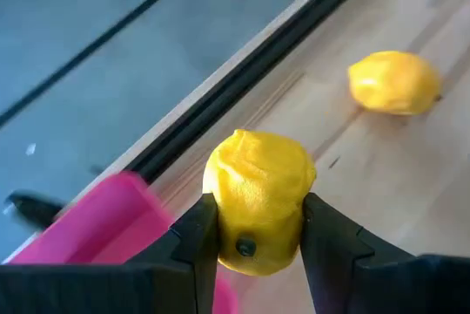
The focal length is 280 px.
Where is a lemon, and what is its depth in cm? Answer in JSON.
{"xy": [260, 170], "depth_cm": 9.3}
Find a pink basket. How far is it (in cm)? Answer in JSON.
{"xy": [117, 219], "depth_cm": 22.6}
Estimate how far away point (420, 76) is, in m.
0.211
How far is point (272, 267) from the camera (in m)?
0.095
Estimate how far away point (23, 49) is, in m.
1.652
